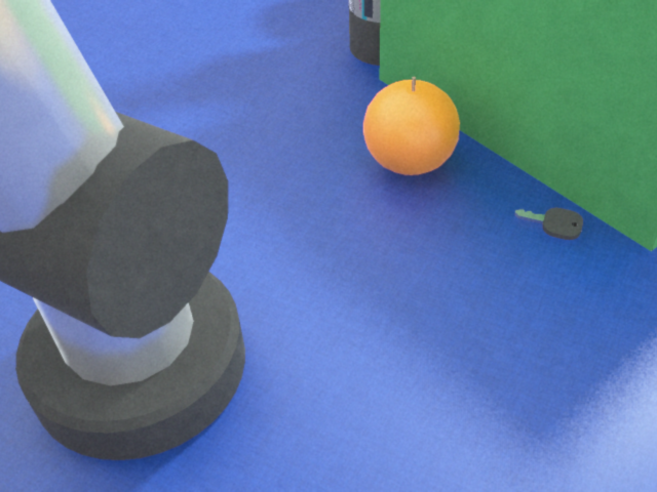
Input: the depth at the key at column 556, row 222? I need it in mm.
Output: The camera is 485mm from the key at column 556, row 222.
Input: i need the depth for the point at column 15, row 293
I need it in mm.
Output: The camera is 466mm from the point at column 15, row 293.
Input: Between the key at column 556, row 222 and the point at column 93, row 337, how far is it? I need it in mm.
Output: They're about 298mm apart.
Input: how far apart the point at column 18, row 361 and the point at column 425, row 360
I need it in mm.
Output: 214mm
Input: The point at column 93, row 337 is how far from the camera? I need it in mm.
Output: The depth is 346mm.
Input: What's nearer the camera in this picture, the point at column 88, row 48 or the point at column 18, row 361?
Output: The point at column 18, row 361 sits closer.
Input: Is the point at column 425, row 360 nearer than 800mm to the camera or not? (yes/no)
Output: Yes.
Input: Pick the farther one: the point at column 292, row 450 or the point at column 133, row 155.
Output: The point at column 292, row 450 is farther.
